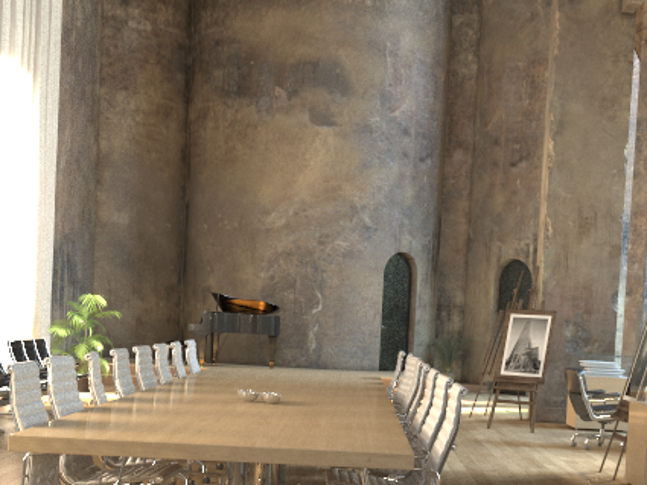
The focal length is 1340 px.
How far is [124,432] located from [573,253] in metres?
13.5

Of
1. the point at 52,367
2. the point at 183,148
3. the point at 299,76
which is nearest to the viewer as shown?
the point at 52,367

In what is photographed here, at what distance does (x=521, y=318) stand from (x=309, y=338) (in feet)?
27.8

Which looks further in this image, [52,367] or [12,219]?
[12,219]

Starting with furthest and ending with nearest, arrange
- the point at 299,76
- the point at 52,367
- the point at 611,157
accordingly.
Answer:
the point at 299,76, the point at 611,157, the point at 52,367

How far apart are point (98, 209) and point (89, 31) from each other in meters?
3.19

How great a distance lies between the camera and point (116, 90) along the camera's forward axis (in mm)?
25633

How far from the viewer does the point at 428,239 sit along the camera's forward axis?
2626cm

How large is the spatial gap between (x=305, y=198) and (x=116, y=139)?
3649mm

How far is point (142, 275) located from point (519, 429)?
10.9 m

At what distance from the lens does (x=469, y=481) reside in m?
10.9

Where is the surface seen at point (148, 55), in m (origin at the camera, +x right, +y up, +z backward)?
(-3.20, 3.41, -26.05)

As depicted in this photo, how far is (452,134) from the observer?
27043mm

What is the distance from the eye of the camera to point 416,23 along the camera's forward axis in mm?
25901

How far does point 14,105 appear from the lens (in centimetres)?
1852

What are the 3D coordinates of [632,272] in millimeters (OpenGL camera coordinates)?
(4542, -429, -19489)

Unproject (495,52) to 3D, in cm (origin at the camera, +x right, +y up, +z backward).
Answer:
(336, 366, -2644)

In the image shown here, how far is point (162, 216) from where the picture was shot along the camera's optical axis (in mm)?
26258

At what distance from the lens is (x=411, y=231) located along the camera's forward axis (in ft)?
84.7

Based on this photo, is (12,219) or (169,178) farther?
(169,178)

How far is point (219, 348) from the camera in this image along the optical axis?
25.5 meters

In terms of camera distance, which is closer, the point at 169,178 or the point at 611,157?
the point at 611,157

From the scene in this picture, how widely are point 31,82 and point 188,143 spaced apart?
7.57 metres
